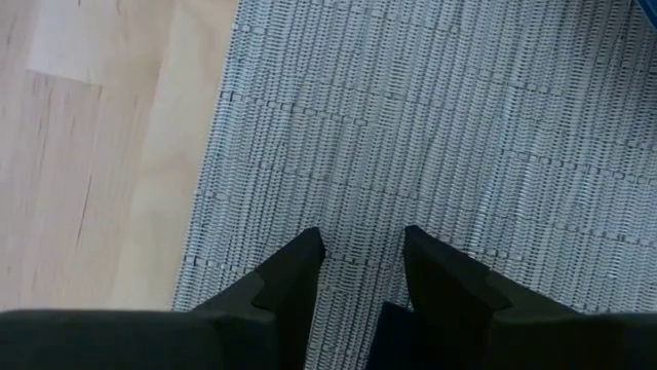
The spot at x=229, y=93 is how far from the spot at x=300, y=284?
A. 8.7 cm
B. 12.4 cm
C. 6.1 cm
C
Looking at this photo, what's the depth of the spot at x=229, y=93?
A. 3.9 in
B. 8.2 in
A
